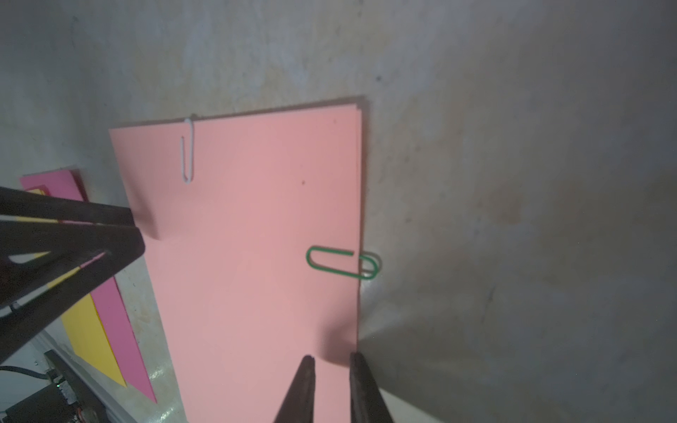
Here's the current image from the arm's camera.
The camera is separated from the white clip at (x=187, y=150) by 4.1 inches.
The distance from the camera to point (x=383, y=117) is 2.5 inches.
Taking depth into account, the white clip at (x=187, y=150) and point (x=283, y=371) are 4.1 inches apart.
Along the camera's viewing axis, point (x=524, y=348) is 2.5 inches out.
